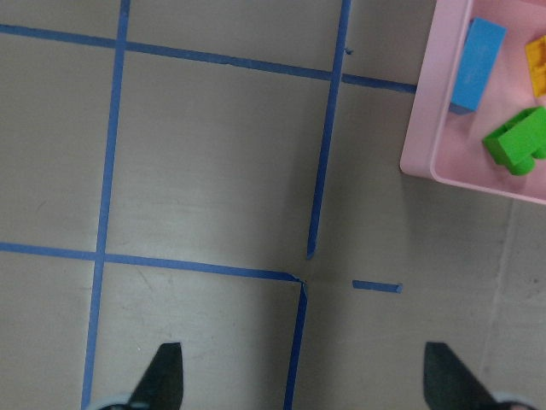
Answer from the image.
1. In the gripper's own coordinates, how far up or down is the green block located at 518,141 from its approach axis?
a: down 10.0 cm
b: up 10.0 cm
b
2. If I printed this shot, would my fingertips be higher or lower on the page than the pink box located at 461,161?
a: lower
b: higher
a
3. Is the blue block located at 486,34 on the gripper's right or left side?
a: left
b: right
b
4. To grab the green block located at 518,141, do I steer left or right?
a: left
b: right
b
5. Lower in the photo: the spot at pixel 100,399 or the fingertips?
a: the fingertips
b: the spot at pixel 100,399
b
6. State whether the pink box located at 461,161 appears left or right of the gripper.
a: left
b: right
b
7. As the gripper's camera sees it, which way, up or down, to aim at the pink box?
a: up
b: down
a
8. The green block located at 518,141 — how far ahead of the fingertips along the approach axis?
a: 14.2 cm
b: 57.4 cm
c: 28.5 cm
c
